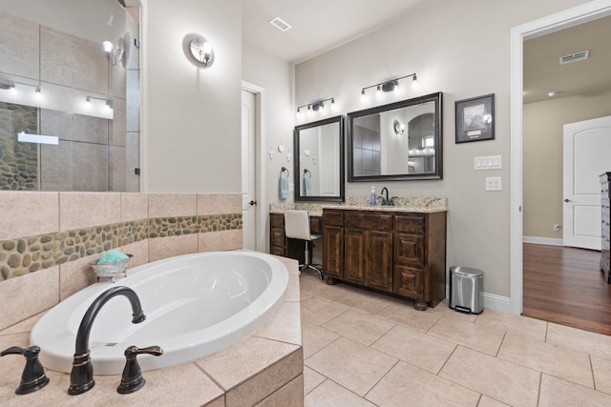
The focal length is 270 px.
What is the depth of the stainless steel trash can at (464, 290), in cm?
223.0
